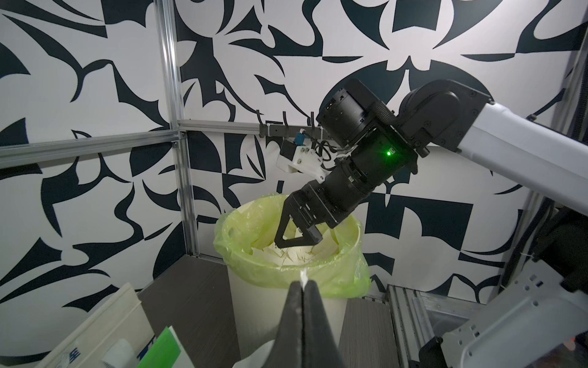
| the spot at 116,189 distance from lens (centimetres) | 54.7 |
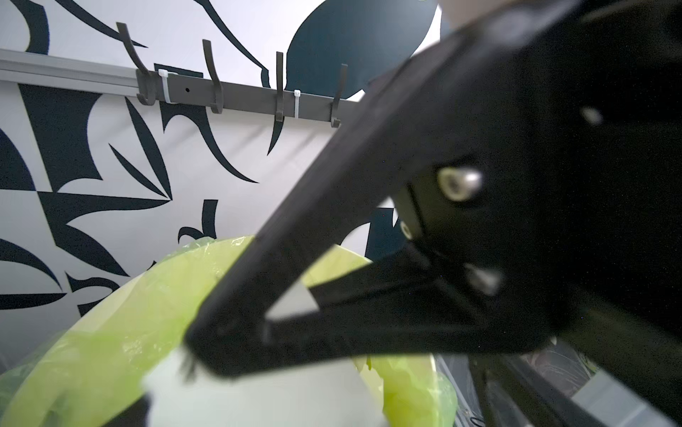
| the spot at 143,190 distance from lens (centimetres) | 36.1 |
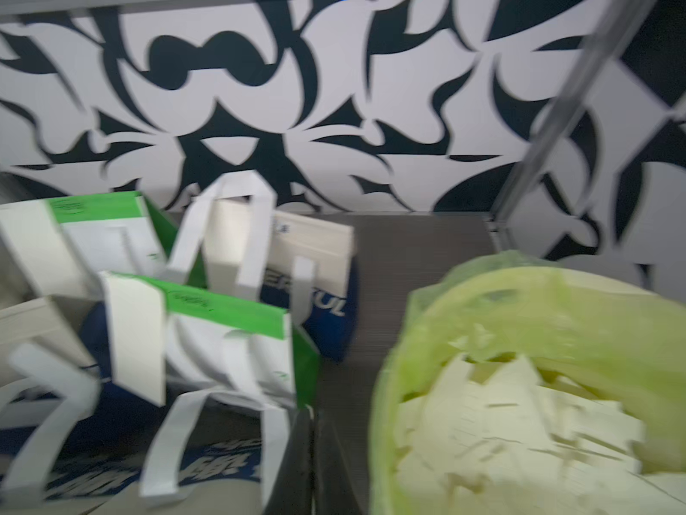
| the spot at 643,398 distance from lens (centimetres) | 24.1 |
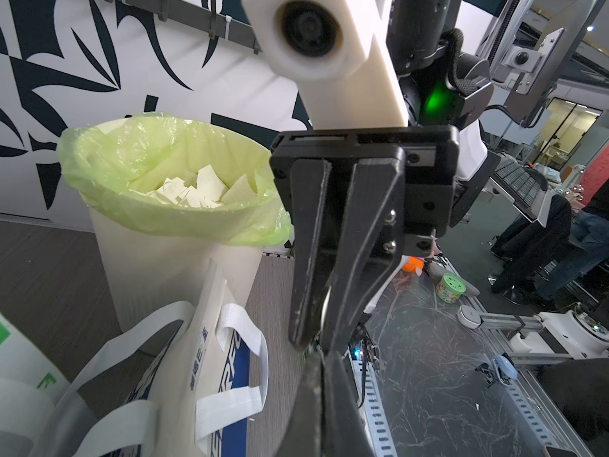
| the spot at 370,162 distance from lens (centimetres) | 11.4 |
